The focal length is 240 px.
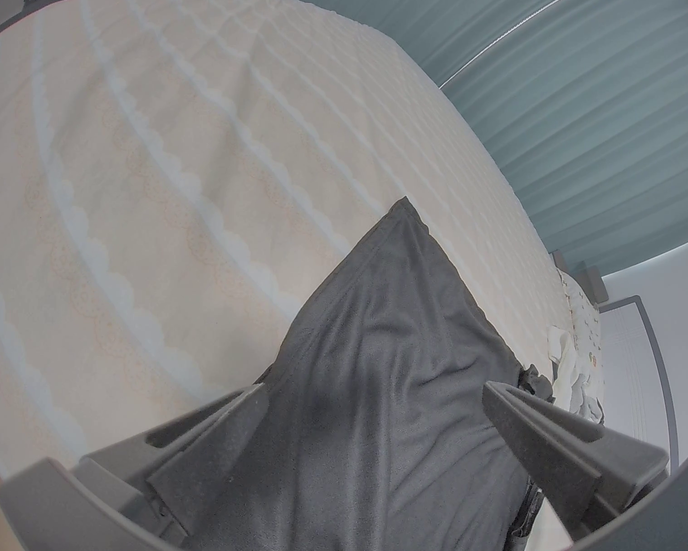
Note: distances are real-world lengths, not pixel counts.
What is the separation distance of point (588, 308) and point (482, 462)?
1.36 m

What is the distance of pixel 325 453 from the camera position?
13.6 cm

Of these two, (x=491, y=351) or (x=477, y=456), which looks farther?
(x=491, y=351)

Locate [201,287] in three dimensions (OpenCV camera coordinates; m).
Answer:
(-0.088, 0.008, 0.134)

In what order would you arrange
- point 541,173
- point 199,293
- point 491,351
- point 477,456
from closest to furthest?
point 199,293, point 477,456, point 491,351, point 541,173

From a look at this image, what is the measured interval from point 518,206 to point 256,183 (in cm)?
110.7

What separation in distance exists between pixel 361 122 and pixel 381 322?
0.927 ft

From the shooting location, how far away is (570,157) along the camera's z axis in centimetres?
87.0

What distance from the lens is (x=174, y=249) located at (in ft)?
0.43

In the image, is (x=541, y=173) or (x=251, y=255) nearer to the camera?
(x=251, y=255)

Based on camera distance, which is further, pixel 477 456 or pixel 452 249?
pixel 452 249

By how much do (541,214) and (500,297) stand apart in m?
1.33

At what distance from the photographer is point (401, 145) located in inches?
13.71

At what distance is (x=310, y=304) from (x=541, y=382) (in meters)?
0.46

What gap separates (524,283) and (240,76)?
71.0 cm

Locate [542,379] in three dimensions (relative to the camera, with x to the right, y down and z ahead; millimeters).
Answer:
(368, 202, 327)

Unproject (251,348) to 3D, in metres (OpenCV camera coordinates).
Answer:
(-0.058, 0.045, 0.139)

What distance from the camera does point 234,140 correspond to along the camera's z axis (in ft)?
0.58

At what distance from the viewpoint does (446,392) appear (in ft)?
0.70

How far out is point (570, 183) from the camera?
95.1cm

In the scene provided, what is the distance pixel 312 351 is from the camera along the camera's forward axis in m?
0.16

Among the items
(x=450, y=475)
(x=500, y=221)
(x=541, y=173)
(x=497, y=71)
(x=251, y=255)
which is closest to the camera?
(x=251, y=255)

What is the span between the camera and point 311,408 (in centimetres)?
14.4
